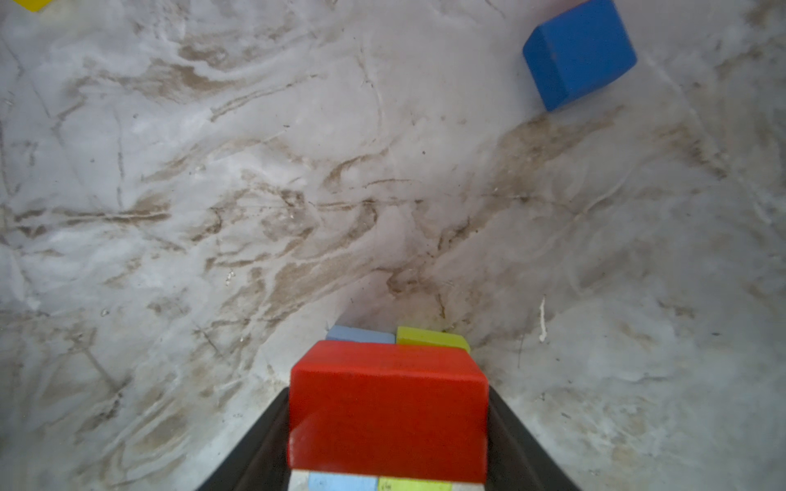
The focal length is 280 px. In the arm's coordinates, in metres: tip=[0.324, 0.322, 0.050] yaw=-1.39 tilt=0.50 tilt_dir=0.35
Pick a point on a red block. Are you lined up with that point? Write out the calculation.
Red block: pixel (389, 406)
Spot straight below the gripper: (384, 400)
Error right in the picture: about 0.003 m
Error up in the picture: about 0.006 m (measured in the arm's xy plane; from this camera angle, the point appears below the landing spot)
Picture right, in the arm's axes = (cos(yaw), sin(yaw)) = (cos(-1.39), sin(-1.39)) = (0.180, -0.984)
Picture up, in the arm's axes = (-sin(yaw), cos(yaw)) = (0.984, 0.180)
Move = error right * picture right + error up * picture up = 0.003 * (0.180, -0.984) + 0.006 * (0.984, 0.180) = (0.006, -0.002) m
Goal = tip + move = (0.324, 0.322) + (0.006, -0.002) = (0.330, 0.320) m
Distance to move = sqrt(0.006^2 + (-0.002)^2) = 0.006 m
Lined up (within 0.02 m)? 0.006 < 0.02, so yes
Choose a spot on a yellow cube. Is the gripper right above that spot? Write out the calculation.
Yellow cube: pixel (407, 334)
Spot straight below the gripper: (384, 400)
Error right in the picture: about 0.008 m
Error up in the picture: about 0.015 m
Picture right, in the arm's axes = (cos(yaw), sin(yaw)) = (cos(-1.39), sin(-1.39)) = (0.180, -0.984)
Picture up, in the arm's axes = (-sin(yaw), cos(yaw)) = (0.984, 0.180)
Move = error right * picture right + error up * picture up = 0.008 * (0.180, -0.984) + 0.015 * (0.984, 0.180) = (0.016, -0.005) m
Goal = tip + move = (0.324, 0.322) + (0.016, -0.005) = (0.340, 0.317) m
Distance to move = sqrt(0.016^2 + (-0.005)^2) = 0.017 m
Lined up (within 0.02 m)? 0.017 < 0.02, so yes
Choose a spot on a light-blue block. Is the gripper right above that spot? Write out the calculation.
Light-blue block: pixel (339, 333)
Spot straight below the gripper: (384, 400)
Error right in the picture: about -0.022 m
Error up in the picture: about 0.014 m
Picture right, in the arm's axes = (cos(yaw), sin(yaw)) = (cos(-1.39), sin(-1.39)) = (0.180, -0.984)
Picture up, in the arm's axes = (-sin(yaw), cos(yaw)) = (0.984, 0.180)
Move = error right * picture right + error up * picture up = -0.022 * (0.180, -0.984) + 0.014 * (0.984, 0.180) = (0.010, 0.024) m
Goal = tip + move = (0.324, 0.322) + (0.010, 0.024) = (0.334, 0.346) m
Distance to move = sqrt(0.010^2 + 0.024^2) = 0.026 m
Lined up (within 0.02 m)? 0.026 >= 0.02, so no
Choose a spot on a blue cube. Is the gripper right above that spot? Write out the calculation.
Blue cube: pixel (579, 53)
Spot straight below the gripper: (384, 400)
Error right in the picture: about 0.076 m
Error up in the picture: about 0.120 m
Picture right, in the arm's axes = (cos(yaw), sin(yaw)) = (cos(-1.39), sin(-1.39)) = (0.180, -0.984)
Picture up, in the arm's axes = (-sin(yaw), cos(yaw)) = (0.984, 0.180)
Move = error right * picture right + error up * picture up = 0.076 * (0.180, -0.984) + 0.120 * (0.984, 0.180) = (0.132, -0.053) m
Goal = tip + move = (0.324, 0.322) + (0.132, -0.053) = (0.456, 0.269) m
Distance to move = sqrt(0.132^2 + (-0.053)^2) = 0.142 m
Lined up (within 0.02 m)? 0.142 >= 0.02, so no
